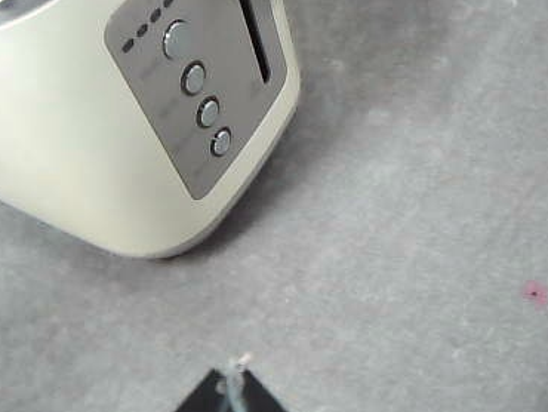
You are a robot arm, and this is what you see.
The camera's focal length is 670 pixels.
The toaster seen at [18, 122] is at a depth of twenty-four centimetres.
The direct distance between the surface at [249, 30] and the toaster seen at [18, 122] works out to eleven centimetres.
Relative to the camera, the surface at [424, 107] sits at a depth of thirty-seven centimetres.
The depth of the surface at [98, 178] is twenty-seven centimetres.
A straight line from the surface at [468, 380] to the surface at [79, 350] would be nineteen centimetres long.
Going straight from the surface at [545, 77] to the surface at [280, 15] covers fifteen centimetres.
